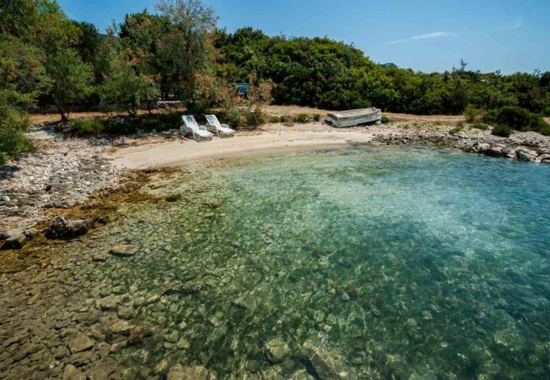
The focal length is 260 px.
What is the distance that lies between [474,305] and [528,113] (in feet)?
94.5

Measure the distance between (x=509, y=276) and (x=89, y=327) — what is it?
9393 mm

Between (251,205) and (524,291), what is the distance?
793cm

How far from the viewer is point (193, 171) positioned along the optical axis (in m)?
13.5

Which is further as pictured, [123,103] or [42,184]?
[123,103]

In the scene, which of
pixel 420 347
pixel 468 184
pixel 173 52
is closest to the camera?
pixel 420 347

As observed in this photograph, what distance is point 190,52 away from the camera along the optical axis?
20.0 meters

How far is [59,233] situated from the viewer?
7613mm

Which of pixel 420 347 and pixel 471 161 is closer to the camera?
pixel 420 347

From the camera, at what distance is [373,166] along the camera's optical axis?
1488cm

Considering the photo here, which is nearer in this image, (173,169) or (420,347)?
(420,347)

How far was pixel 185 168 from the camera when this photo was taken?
1376 centimetres

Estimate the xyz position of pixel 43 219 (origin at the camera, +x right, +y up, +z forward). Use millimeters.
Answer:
(-7467, -948, 8383)

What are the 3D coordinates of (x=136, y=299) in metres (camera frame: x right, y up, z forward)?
(-2.98, -2.36, 5.61)

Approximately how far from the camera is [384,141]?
66.8 feet

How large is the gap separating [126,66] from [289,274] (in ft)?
60.0

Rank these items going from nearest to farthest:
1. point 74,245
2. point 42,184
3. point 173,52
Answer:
point 74,245 → point 42,184 → point 173,52

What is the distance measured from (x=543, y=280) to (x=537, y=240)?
2363mm

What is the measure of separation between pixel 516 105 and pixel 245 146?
107 feet

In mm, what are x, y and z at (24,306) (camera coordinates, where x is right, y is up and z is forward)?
(-5166, -2402, 5359)

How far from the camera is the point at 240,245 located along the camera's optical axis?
298 inches

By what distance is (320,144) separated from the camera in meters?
19.4

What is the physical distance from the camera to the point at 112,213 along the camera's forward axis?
9.09m
